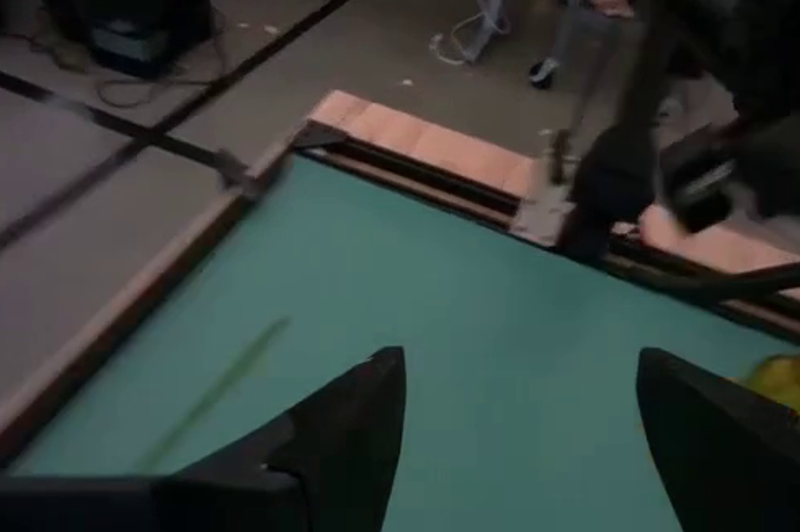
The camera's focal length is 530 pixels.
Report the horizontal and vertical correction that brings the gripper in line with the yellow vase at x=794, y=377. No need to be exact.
right 262 mm, then down 177 mm
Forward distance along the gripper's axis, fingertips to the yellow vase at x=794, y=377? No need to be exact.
around 307 mm
